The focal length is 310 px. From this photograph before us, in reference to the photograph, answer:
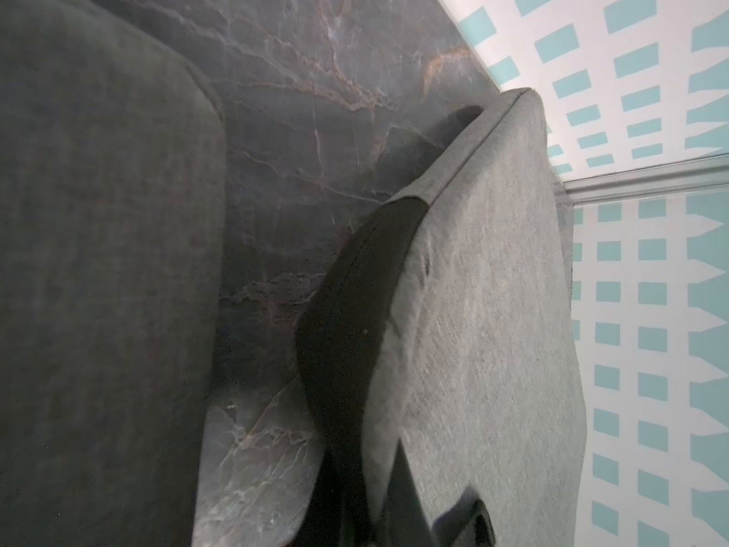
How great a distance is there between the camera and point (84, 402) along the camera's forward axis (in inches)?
2.06

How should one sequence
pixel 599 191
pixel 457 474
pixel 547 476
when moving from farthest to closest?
pixel 599 191 → pixel 547 476 → pixel 457 474

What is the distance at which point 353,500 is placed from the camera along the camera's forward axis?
70mm

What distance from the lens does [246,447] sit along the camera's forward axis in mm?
107

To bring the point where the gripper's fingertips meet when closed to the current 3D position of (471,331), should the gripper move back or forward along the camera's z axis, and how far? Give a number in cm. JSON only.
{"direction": "forward", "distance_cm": 3.8}

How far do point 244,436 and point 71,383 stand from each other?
2.63 inches

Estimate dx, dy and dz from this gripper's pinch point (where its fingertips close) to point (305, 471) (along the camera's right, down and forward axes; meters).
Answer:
(-0.023, 0.027, 0.029)

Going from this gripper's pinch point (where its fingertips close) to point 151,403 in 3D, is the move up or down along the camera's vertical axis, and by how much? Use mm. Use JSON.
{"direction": "up", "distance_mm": 25}

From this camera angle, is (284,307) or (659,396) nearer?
(284,307)

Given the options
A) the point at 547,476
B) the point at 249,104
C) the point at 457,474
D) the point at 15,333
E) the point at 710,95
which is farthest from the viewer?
the point at 710,95

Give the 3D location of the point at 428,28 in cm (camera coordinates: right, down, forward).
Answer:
(4.0, -14.5, 19.0)

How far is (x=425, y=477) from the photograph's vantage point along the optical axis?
0.11 m

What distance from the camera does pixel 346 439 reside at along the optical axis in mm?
76

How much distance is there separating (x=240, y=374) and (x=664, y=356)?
0.56m

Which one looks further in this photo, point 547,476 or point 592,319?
point 592,319

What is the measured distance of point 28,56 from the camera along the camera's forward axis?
0.158 ft

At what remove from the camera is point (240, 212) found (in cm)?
10.5

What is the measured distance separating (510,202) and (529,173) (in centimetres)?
3.9

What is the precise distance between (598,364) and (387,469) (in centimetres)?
54.6

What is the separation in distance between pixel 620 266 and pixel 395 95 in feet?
1.63

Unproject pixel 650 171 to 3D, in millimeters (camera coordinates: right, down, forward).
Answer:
(417, -139, 447)

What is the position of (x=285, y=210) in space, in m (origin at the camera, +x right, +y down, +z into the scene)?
(-0.031, -0.023, 0.119)

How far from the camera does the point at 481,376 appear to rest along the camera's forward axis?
14.6 centimetres

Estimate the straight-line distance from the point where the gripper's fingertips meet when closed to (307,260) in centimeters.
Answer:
6.5

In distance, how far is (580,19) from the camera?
0.26 metres

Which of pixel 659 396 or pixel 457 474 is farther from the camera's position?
pixel 659 396

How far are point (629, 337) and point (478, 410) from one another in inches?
18.12
